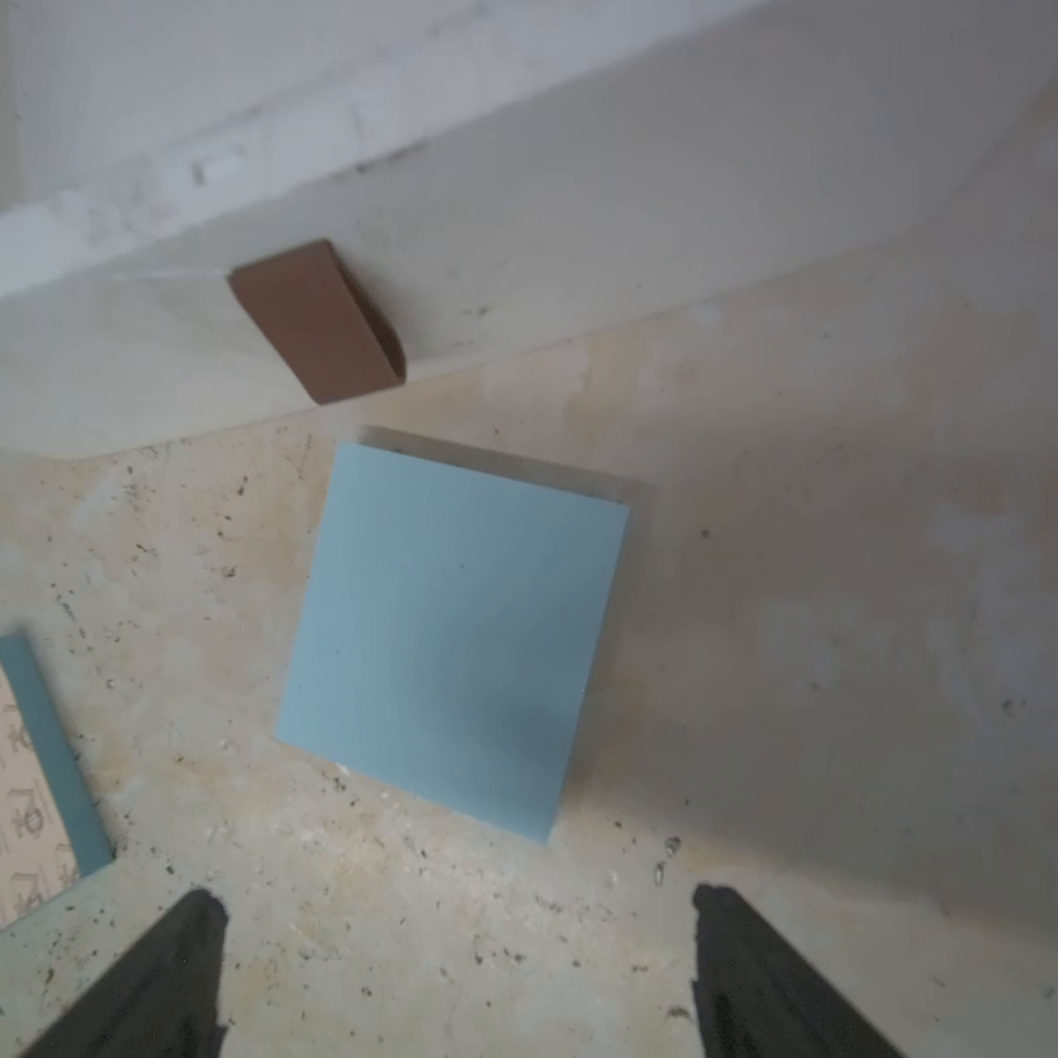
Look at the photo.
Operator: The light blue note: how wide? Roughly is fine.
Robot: That'd be about 7 centimeters.
